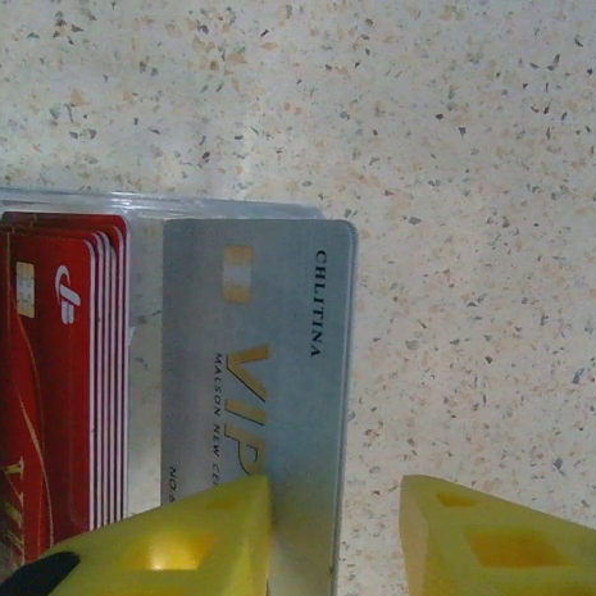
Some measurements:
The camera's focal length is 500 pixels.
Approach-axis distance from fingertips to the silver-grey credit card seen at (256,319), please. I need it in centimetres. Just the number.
1.3

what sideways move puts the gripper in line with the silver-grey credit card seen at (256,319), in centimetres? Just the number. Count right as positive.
-1.4

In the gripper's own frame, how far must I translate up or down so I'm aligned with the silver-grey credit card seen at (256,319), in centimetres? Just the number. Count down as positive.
-3.1

